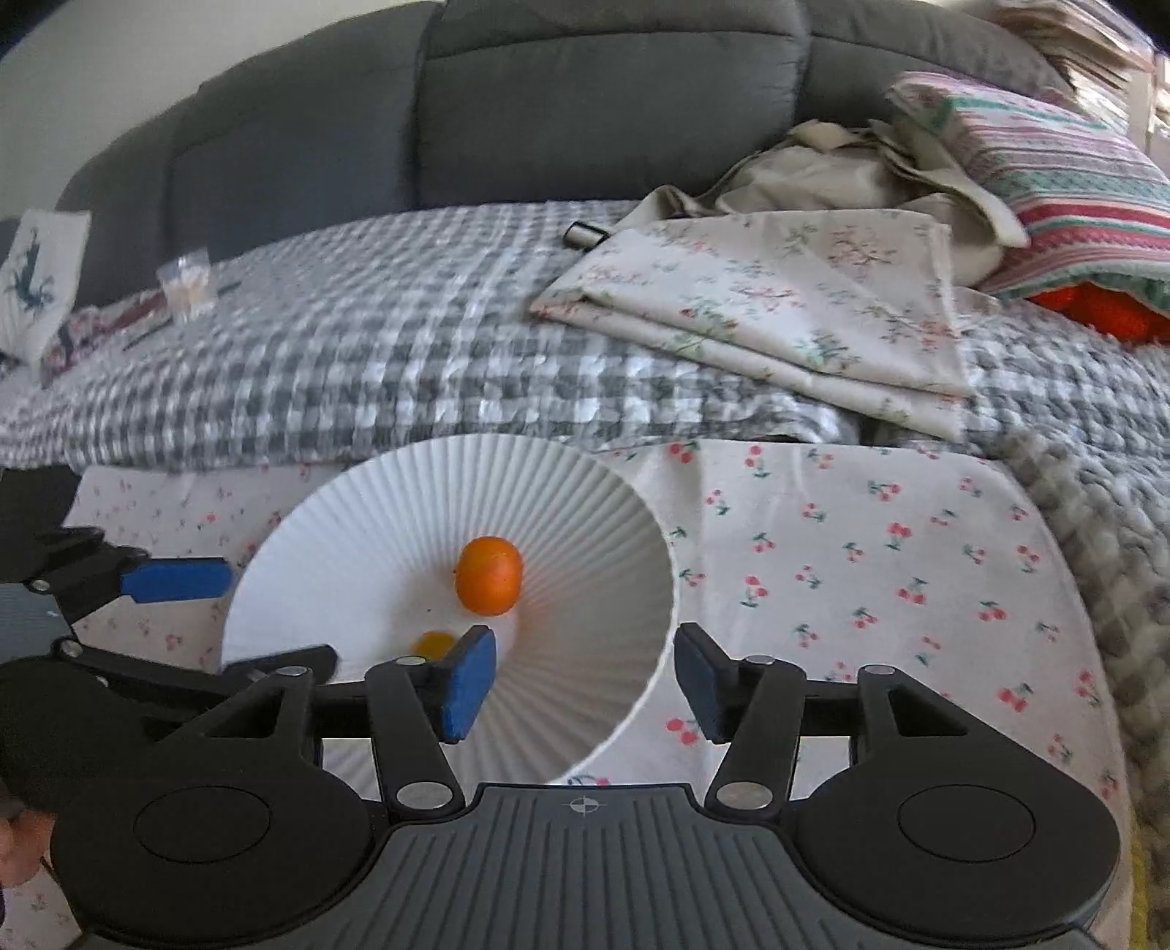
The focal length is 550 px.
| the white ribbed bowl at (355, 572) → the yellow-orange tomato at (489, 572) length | 8.0 cm |
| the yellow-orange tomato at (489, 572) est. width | 3.1 cm |
